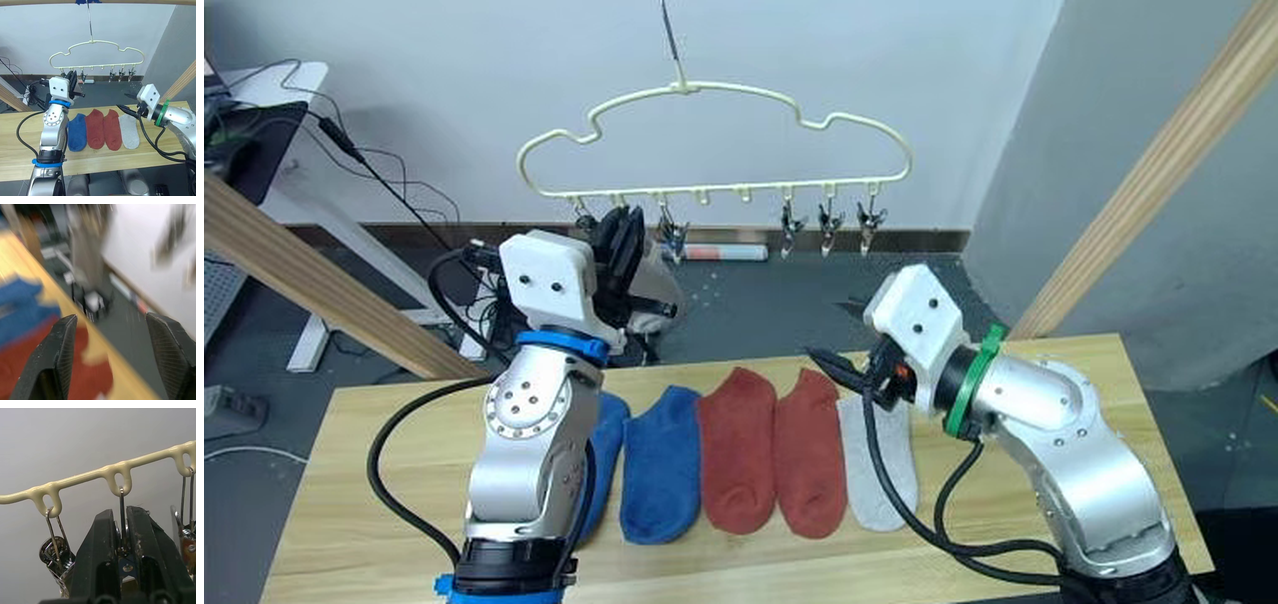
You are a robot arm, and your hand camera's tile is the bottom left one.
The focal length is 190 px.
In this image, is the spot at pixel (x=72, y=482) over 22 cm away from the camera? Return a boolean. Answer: false
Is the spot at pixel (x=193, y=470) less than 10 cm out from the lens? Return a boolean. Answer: false
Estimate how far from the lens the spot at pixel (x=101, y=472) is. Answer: Looks like 11.3 cm.
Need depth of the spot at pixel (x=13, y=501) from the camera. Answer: Looks like 11.9 cm.
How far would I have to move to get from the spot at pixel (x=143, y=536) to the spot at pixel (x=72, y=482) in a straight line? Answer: I'd say 5.7 cm.
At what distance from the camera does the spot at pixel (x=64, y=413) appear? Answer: Roughly 69.6 cm from the viewpoint.
